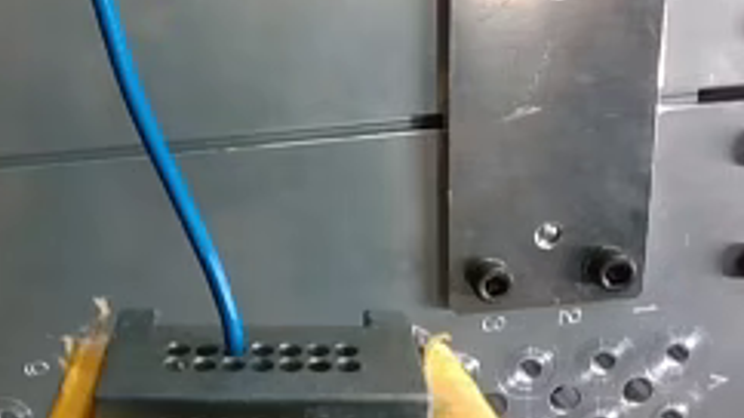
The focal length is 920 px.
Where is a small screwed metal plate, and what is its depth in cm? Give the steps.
Location: (554, 96)
Endpoints: (441, 96), (659, 96)
Apparent size = 659 − 441 = 218 px
Physical size ≈ 5.2 cm
Depth = focal length × physical size / apparent size = 920 × 5.2 / 218 = 21.9 cm
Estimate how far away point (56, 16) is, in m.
0.209
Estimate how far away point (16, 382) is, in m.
0.240
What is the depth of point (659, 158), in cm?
23.1
